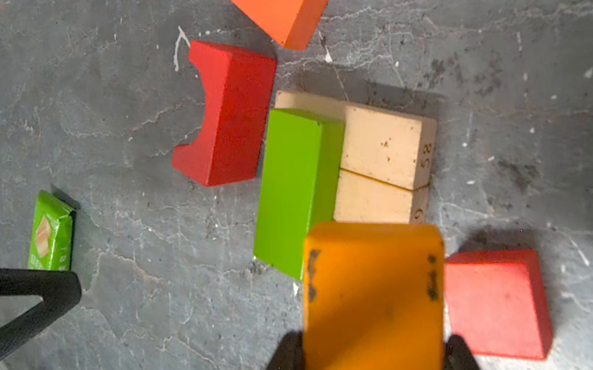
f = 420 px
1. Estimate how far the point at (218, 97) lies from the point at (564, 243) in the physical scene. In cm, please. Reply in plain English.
Around 15.1 cm, point to point.
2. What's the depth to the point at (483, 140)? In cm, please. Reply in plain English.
Maybe 14.5 cm.
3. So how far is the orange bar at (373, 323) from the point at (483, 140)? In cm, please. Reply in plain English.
They're about 8.7 cm apart.
